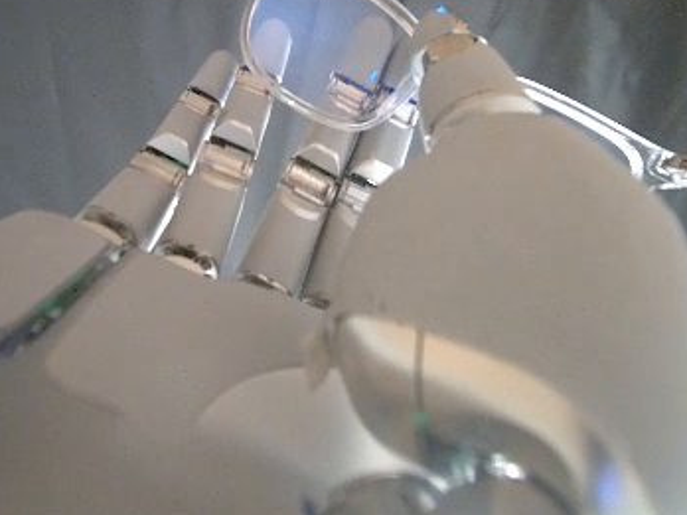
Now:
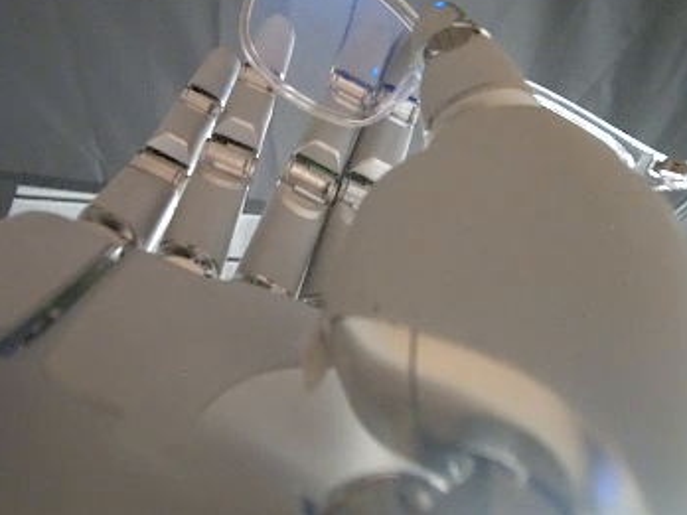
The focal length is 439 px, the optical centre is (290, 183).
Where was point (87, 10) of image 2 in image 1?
[92, 125]
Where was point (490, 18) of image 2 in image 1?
hidden
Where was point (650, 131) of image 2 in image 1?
hidden
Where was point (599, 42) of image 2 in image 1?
hidden
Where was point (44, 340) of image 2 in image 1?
on the gripper
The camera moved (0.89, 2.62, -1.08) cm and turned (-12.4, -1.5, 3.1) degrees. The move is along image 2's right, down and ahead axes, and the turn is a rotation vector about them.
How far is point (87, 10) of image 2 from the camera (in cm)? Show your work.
Same point in image 1: (92, 125)
Lens distortion: small, but non-square pixels can throw off triangulation
Depth by eye ≈ 55.7 cm
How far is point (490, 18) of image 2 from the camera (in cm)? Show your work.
Same point in image 1: hidden, so can't triangulate
Depth by eye ≈ 58.2 cm
